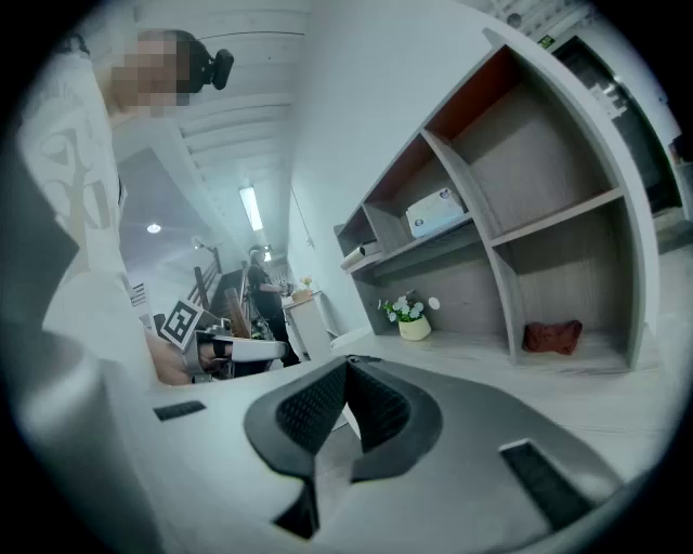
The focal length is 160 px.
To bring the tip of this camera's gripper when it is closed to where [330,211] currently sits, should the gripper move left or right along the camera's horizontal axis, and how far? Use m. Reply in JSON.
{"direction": "left", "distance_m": 0.109}

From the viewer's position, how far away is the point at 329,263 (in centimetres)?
151.9

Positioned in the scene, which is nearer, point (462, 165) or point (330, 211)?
point (462, 165)

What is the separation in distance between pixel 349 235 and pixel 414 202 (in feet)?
1.341

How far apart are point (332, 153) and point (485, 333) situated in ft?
3.686

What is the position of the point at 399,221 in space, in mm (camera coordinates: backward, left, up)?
(-586, -197, 200)

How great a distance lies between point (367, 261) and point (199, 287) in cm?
480.6

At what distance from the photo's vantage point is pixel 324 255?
1589mm

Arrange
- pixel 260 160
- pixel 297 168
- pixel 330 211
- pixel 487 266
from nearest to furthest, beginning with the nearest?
pixel 487 266 < pixel 330 211 < pixel 297 168 < pixel 260 160

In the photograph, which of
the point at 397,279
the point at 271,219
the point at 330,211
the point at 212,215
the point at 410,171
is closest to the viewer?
the point at 410,171

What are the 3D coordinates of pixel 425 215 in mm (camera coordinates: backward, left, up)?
(-376, -197, 147)

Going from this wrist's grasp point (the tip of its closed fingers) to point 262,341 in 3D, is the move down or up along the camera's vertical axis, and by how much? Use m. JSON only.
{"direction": "down", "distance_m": 0.044}

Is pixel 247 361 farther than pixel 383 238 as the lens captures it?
No

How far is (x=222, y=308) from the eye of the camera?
11.417 ft

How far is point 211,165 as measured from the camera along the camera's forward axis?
143.0 cm

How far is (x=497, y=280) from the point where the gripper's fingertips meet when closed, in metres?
0.325

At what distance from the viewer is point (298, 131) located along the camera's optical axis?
116.5 cm

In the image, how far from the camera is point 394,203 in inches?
22.98

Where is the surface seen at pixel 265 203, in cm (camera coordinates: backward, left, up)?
(-256.3, 141.9, 123.1)

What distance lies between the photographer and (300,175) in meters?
1.473

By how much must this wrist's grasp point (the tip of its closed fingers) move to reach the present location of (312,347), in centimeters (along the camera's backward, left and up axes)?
(-156.8, 36.9, -75.5)

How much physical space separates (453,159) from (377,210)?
31.4 cm

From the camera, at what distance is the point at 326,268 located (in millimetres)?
1669

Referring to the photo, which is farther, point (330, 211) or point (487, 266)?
point (330, 211)

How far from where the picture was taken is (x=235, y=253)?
3.672 m

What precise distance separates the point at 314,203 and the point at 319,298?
1.449 m

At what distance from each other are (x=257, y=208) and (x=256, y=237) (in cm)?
141.3
